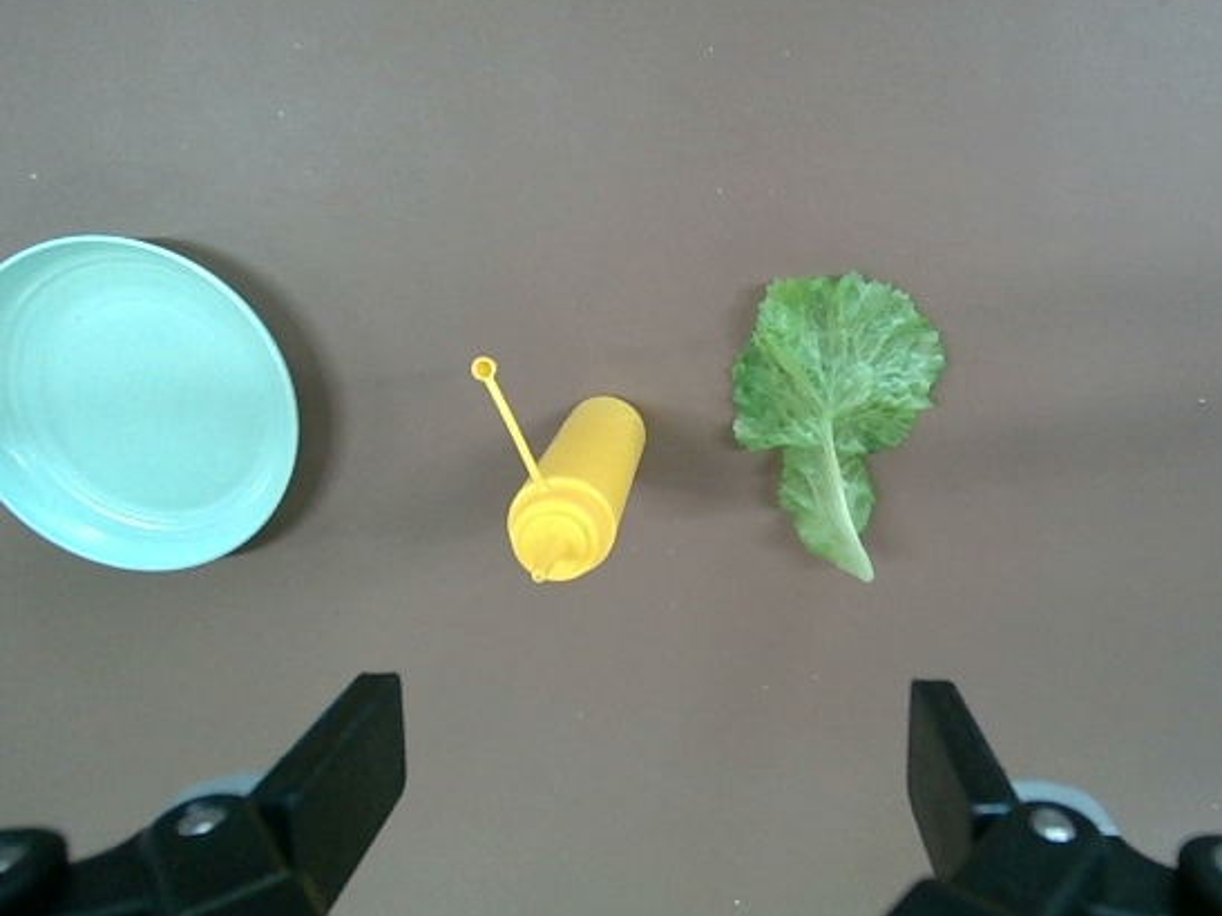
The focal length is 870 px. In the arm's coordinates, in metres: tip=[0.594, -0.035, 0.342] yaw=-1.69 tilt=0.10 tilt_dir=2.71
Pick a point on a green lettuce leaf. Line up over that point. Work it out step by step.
Green lettuce leaf: pixel (841, 360)
Going straight down, the gripper lands at: (713, 362)
Error right in the picture ~ 0.072 m
Error up in the picture ~ 0.004 m
Picture right, in the arm's axes = (cos(yaw), sin(yaw)) = (cos(-1.69), sin(-1.69)) = (-0.119, -0.993)
Picture up, in the arm's axes = (-sin(yaw), cos(yaw)) = (0.993, -0.119)
Move = error right * picture right + error up * picture up = 0.072 * (-0.119, -0.993) + 0.004 * (0.993, -0.119) = (-0.005, -0.072) m
New position = tip + move = (0.594, -0.035) + (-0.005, -0.072) = (0.589, -0.107) m
Length of the move = sqrt((-0.005)**2 + (-0.072)**2) = 0.072 m
Already lined up (within 0.02 m)? 0.072 >= 0.02, so no
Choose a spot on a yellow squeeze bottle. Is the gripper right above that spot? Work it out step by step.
Yellow squeeze bottle: pixel (564, 521)
Going straight down, the gripper lands at: (713, 362)
Error right in the picture ~ -0.059 m
Error up in the picture ~ -0.039 m
Picture right, in the arm's axes = (cos(yaw), sin(yaw)) = (cos(-1.69), sin(-1.69)) = (-0.119, -0.993)
Picture up, in the arm's axes = (-sin(yaw), cos(yaw)) = (0.993, -0.119)
Move = error right * picture right + error up * picture up = -0.059 * (-0.119, -0.993) + (-0.039) * (0.993, -0.119) = (-0.032, 0.063) m
New position = tip + move = (0.594, -0.035) + (-0.032, 0.063) = (0.562, 0.028) m
Length of the move = sqrt((-0.032)**2 + 0.063**2) = 0.071 m
Lined up (within 0.02 m)? 0.071 >= 0.02, so no
